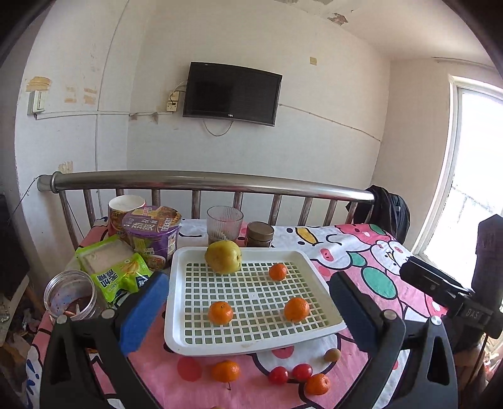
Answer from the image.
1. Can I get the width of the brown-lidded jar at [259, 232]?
6.6 cm
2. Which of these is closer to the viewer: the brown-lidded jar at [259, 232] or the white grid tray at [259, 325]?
the white grid tray
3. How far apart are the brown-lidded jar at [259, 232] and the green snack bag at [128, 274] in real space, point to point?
31.1 cm
